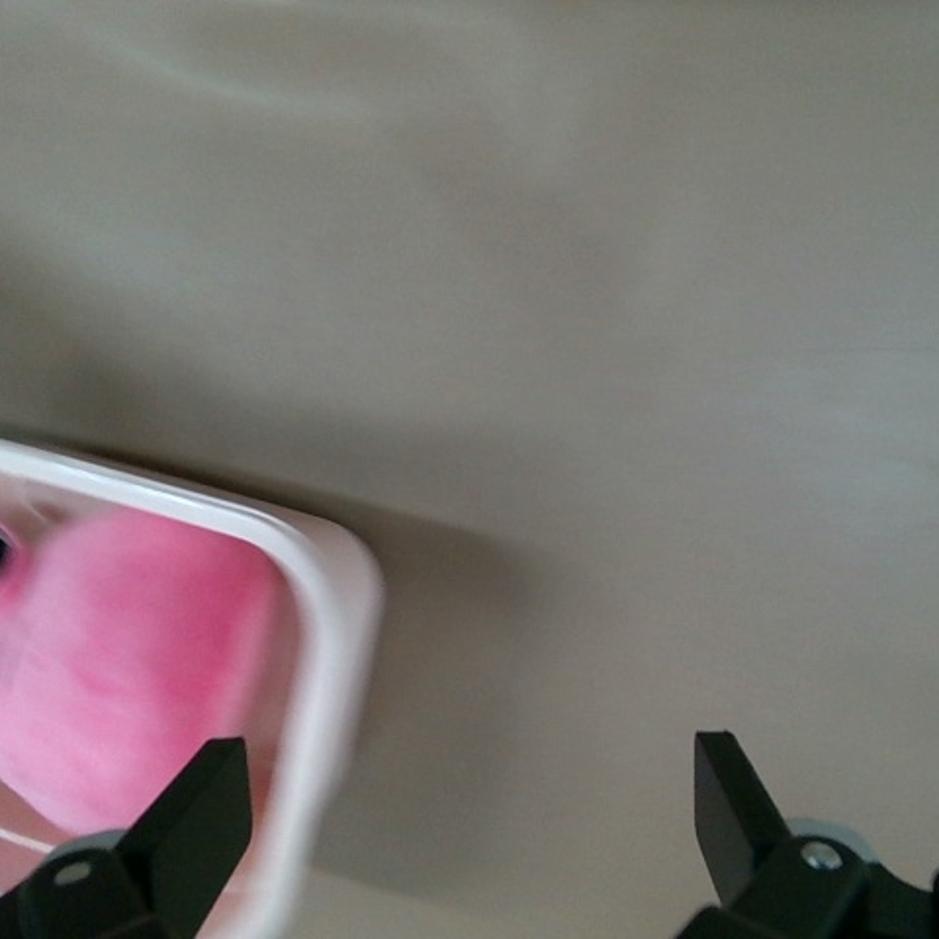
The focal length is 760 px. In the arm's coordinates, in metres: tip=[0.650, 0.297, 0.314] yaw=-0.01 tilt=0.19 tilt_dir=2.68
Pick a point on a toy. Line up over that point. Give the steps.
Toy: pixel (112, 656)
Spot straight below the gripper: (587, 550)
Error right in the image ≈ -0.245 m
Error up in the image ≈ -0.044 m
Image right, in the arm's axes = (cos(yaw), sin(yaw)) = (cos(-0.01), sin(-0.01)) = (1.000, -0.010)
Image up, in the arm's axes = (-sin(yaw), cos(yaw)) = (0.010, 1.000)
Move = error right · image right + error up · image up = -0.245 · (1.000, -0.010) + (-0.044) · (0.010, 1.000) = (-0.245, -0.042) m
New position = tip + move = (0.650, 0.297) + (-0.245, -0.042) = (0.405, 0.255) m
Distance to move = √((-0.245)² + (-0.042)²) = 0.249 m
Already lined up (within 0.02 m)? 0.249 ≥ 0.02, so no
